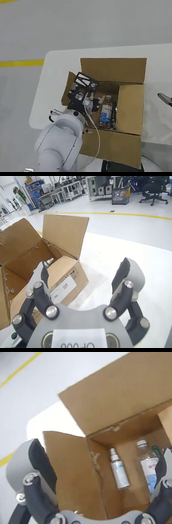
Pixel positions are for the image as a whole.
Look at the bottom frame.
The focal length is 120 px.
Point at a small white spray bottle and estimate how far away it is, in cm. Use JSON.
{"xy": [118, 470], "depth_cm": 40.2}
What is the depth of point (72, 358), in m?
1.53
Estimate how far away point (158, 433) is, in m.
0.40
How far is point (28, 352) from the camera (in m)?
1.94
